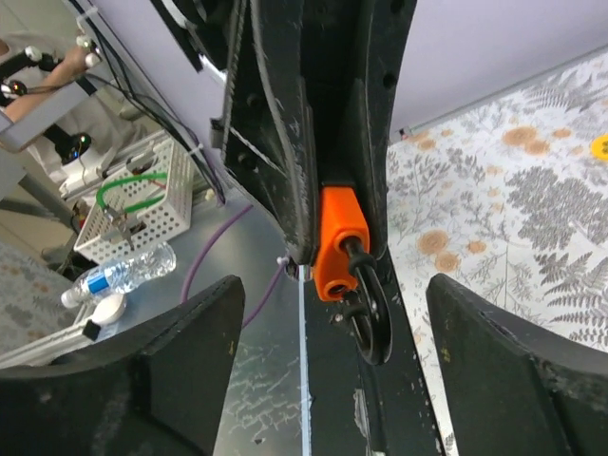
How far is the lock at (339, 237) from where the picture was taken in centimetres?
15.0 centimeters
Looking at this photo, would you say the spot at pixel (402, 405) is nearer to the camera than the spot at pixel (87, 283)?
Yes
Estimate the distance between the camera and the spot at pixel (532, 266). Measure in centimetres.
41.1 centimeters
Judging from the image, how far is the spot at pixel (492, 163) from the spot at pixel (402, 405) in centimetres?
35.4 centimeters
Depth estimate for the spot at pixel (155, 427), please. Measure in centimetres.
8.2 centimeters
